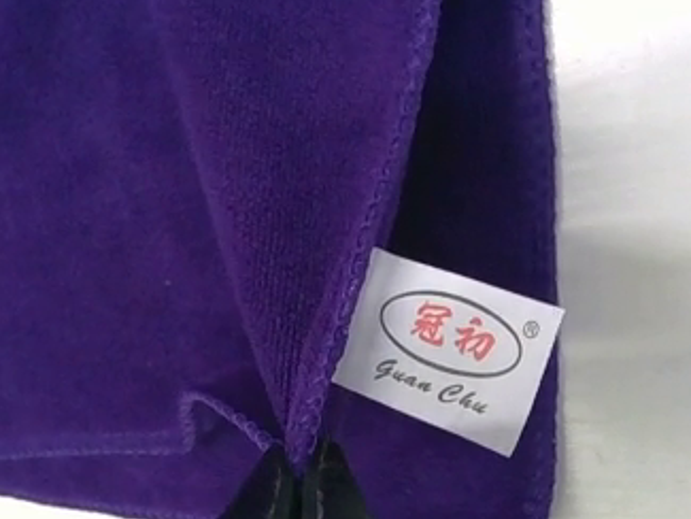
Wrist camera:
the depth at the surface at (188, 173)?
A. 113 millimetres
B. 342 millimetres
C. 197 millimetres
C. 197 millimetres
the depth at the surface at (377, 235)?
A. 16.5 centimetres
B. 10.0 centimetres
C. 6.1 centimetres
A. 16.5 centimetres
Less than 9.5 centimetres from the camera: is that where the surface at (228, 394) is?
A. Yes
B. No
B. No
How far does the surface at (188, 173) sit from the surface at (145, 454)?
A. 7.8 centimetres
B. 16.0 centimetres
A. 7.8 centimetres
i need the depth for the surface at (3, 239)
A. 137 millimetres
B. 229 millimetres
B. 229 millimetres
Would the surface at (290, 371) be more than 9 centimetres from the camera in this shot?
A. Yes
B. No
A. Yes
